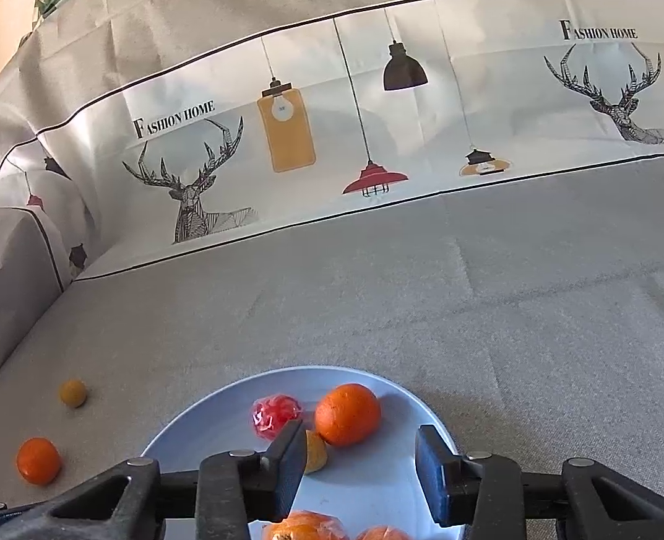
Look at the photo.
**is the camera less than 25 centimeters away from point (431,449)
Options: Yes | No**
Yes

**Quick one: depth of point (388,441)?
Options: 37.2 centimeters | 24.4 centimeters | 56.7 centimeters | 86.5 centimeters**
24.4 centimeters

**Range to point (589,83)?
Options: 92.7 centimeters | 53.3 centimeters**
53.3 centimeters

**From this vantage point, how far off is point (577,531)?
Options: 2.9 centimeters | 6.1 centimeters | 13.2 centimeters**
6.1 centimeters

**distance from camera to point (374,477)?
Options: 23.2 centimeters | 15.7 centimeters**
23.2 centimeters

**Where along the depth axis is point (214,447), counting from the camera?
Options: 10.1 centimeters | 16.7 centimeters | 27.5 centimeters**
27.5 centimeters

**I need the actual distance from point (577,531) to point (214,447), not the on-screen one.
Options: 25.3 centimeters | 52.9 centimeters**
25.3 centimeters

